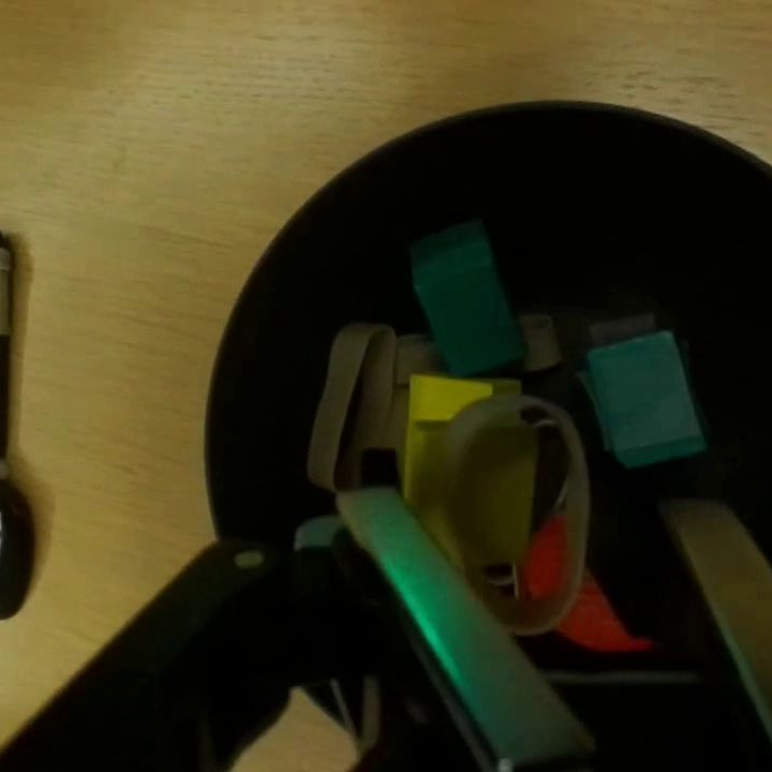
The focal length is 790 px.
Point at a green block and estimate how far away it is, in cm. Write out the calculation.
Pixel: (641, 392)
Edge pixels: (627, 341), (660, 461)
Size in the image = √((660 - 627)² + (461 - 341)²) = 124 px
Real size ≈ 3.4 cm
Distance = focal length · real size / size in the image = 790 · 3.4 / 124 = 21.7 cm
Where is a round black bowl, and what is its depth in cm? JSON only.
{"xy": [647, 223], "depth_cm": 22.2}
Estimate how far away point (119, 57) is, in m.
0.315
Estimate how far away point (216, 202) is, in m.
0.298
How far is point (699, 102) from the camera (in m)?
0.249
